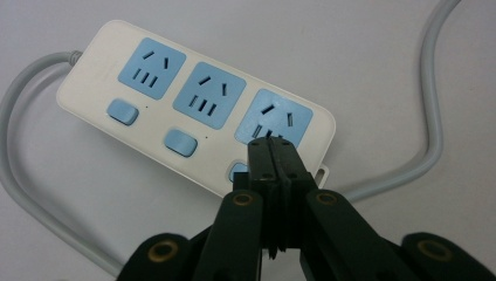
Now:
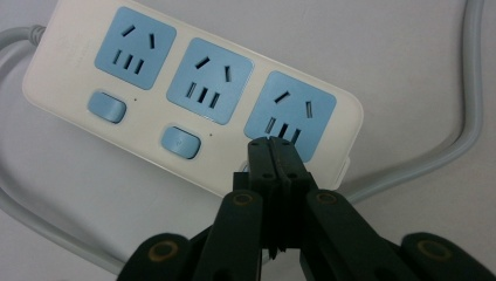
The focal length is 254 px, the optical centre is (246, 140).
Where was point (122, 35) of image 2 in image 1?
[143, 58]
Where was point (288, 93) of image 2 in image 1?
[273, 106]
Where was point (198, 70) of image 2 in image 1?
[200, 86]
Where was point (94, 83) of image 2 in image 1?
[115, 93]
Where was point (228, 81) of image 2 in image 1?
[224, 95]
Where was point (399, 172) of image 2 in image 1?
[373, 183]
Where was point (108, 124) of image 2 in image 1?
[121, 126]
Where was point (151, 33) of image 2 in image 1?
[166, 57]
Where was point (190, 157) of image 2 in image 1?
[187, 155]
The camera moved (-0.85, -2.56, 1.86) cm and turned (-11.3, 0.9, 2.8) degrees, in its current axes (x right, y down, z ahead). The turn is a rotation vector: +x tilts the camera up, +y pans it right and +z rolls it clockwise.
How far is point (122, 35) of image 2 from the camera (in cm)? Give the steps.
Match in image 1: (143, 58)
Lens distortion: small
Without the rotation = (143, 58) rotated by (11.3, -0.9, -2.8) degrees = (123, 3)
Disparity in y = 3 − 35 = -32 px
Pixels from centre = 3 − 140 = -137 px
Depth = (focal length × move down − pixels from centre × move ahead) / disparity = (254 × (-2.56) − (-137) × 1.86) / (-32) = (-650.24 − (-254.82)) / (-32) = -395.42 / (-32) = 12.4 cm
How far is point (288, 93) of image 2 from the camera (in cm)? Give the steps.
Match in image 1: (273, 106)
Lens distortion: small
Without the rotation = (273, 106) rotated by (11.3, -0.9, -2.8) degrees = (267, 52)
Disparity in y = 52 − 93 = -41 px
Pixels from centre = 52 − 140 = -88 px
Depth = (focal length × move down − pixels from centre × move ahead) / disparity = (254 × (-2.56) − (-88) × 1.86) / (-41) = (-650.24 − (-163.68)) / (-41) = -486.56 / (-41) = 11.9 cm
